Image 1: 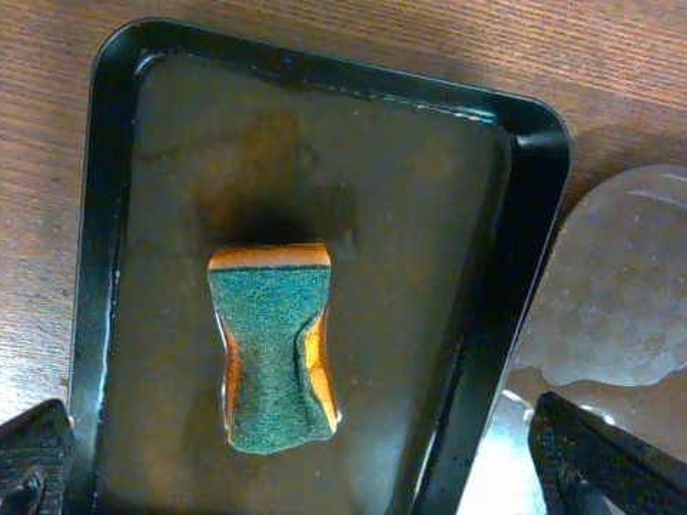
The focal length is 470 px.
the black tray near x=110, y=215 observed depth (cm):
20.7
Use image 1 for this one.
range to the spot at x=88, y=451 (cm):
23.3
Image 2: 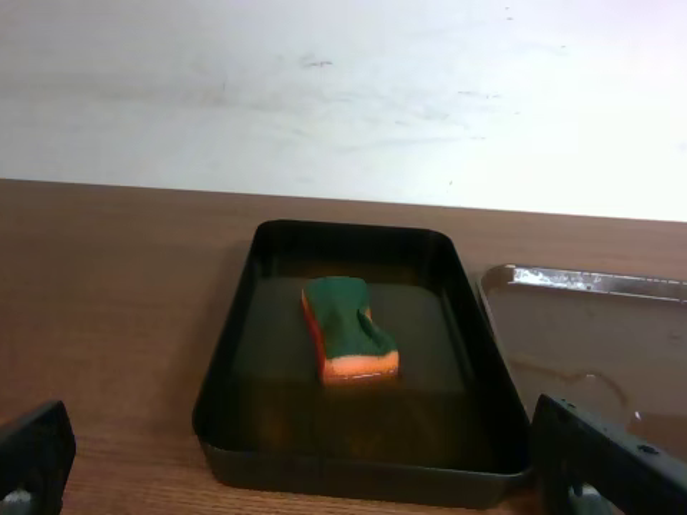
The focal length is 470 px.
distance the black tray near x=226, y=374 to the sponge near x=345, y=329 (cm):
9.1
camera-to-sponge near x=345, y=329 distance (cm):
34.4
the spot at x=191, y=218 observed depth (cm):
54.6
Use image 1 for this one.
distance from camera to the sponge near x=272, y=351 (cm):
20.8
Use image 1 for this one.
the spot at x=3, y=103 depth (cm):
19.4
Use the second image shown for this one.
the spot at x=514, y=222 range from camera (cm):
60.7
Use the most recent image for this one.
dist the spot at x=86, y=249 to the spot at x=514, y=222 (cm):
50.6
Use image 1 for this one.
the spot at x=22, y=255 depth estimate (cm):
21.0
